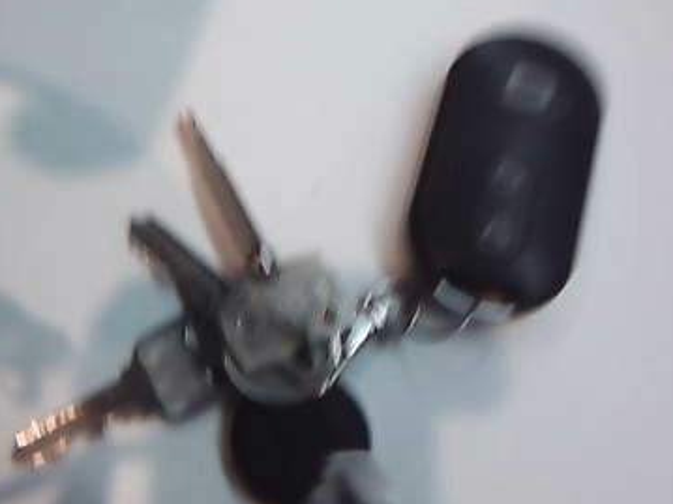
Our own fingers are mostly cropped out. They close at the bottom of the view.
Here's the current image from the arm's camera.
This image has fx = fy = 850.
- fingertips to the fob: 109 mm
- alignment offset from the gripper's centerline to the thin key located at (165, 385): left by 6 mm, then down by 51 mm
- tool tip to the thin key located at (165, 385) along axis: 64 mm
